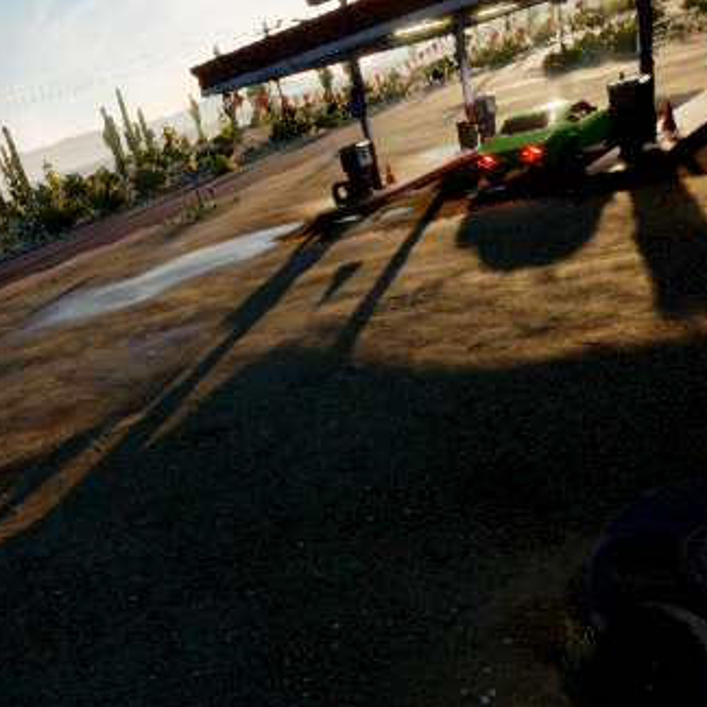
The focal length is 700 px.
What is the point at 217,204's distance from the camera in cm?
2810

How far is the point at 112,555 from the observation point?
6.22 metres

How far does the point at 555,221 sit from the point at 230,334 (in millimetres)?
6205

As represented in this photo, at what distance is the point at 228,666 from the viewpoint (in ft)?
15.1

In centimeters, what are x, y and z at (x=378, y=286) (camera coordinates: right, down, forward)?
(34, -112, 1260)

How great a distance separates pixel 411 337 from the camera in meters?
9.95

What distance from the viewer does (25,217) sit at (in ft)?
167

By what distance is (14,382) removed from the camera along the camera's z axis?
40.5 ft

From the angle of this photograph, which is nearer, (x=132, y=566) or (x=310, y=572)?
(x=310, y=572)

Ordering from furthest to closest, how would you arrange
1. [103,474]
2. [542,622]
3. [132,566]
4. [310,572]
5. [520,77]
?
[520,77] > [103,474] > [132,566] > [310,572] > [542,622]

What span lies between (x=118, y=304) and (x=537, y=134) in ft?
35.0

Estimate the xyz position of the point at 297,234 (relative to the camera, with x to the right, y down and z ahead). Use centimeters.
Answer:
(-166, -320, 1950)

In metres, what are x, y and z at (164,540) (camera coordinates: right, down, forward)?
(-1.81, 1.79, 6.34)

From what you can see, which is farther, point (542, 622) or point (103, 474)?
point (103, 474)

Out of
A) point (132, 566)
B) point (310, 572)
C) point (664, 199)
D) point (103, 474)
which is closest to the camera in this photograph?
point (310, 572)

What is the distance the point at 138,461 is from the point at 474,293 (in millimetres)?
5681

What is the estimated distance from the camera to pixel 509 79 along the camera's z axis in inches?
2071

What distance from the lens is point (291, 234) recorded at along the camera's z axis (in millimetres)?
19848

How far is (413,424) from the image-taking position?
7.48m

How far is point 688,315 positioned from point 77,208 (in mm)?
35660

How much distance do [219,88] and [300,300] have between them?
29.4ft

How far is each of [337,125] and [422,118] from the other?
540 inches
